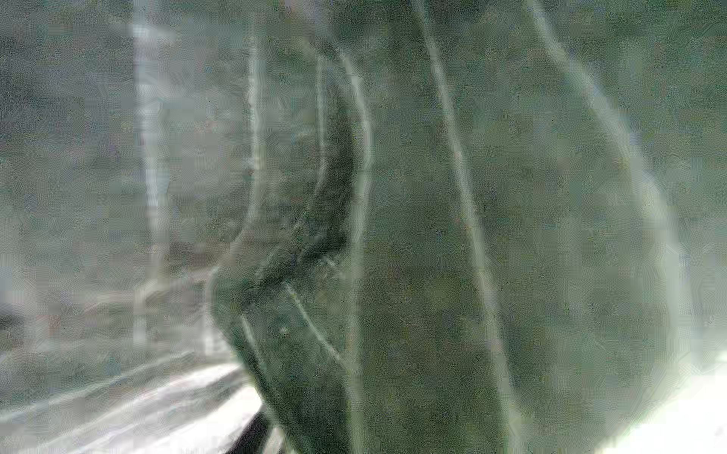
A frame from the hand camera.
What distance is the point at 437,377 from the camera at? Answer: 5 centimetres
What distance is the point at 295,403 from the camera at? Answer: 6 centimetres
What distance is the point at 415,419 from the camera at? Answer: 5 centimetres
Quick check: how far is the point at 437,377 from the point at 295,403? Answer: 3 centimetres
